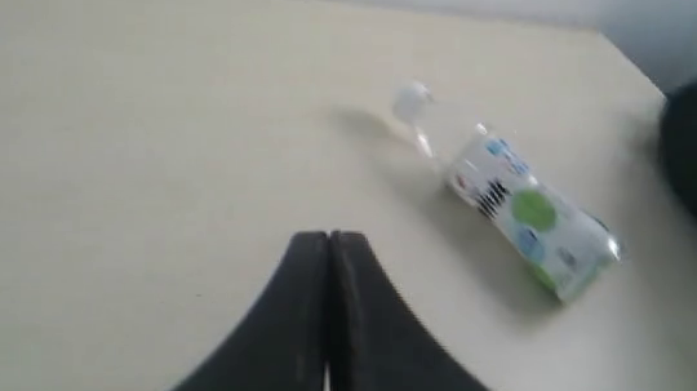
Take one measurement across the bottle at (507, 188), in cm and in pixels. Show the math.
True size ≈ 22.7 cm
Edges: (405, 86), (594, 275)
Size in pixels = sqrt((594 - 405)^2 + (275 - 86)^2) = 267 px
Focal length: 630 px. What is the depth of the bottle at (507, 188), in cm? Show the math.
Distance = focal length * true size / size in pixels = 630 * 22.7 / 267 = 53.6 cm
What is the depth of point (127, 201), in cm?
44.2
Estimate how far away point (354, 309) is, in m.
0.09
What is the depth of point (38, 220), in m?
0.41
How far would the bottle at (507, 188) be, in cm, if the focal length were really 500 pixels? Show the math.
Distance = focal length * true size / size in pixels = 500 * 22.7 / 267 = 42.5 cm
